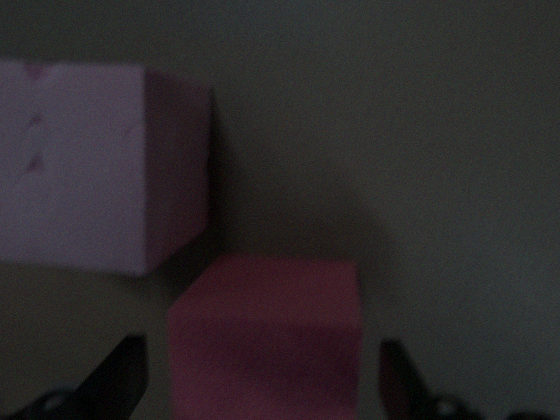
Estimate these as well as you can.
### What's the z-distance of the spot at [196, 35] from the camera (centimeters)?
16.4 cm

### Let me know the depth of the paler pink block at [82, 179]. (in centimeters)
11.8 cm

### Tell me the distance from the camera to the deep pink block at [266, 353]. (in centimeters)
11.9 cm

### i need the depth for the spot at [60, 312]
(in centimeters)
19.8 cm

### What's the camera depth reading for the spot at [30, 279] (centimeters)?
19.8 cm

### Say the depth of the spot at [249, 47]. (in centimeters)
16.2 cm

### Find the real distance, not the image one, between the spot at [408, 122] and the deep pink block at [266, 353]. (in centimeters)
10.4 cm

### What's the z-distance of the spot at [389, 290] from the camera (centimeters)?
17.1 cm

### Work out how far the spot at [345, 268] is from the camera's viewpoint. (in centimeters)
16.4 cm

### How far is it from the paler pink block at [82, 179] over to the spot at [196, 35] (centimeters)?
8.2 cm

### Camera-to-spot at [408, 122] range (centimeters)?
15.8 cm

